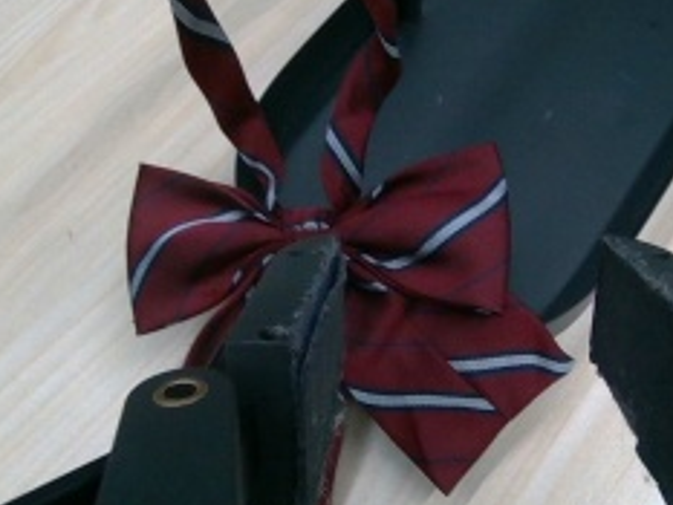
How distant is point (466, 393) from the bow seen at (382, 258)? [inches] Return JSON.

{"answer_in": 2.0}

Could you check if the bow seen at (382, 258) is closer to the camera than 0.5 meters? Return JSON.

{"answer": true}

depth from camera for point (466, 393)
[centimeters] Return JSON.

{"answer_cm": 19.8}

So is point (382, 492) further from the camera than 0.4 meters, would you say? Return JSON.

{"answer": false}

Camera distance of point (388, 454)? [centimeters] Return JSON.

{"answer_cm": 22.0}

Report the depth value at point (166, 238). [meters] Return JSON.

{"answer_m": 0.217}

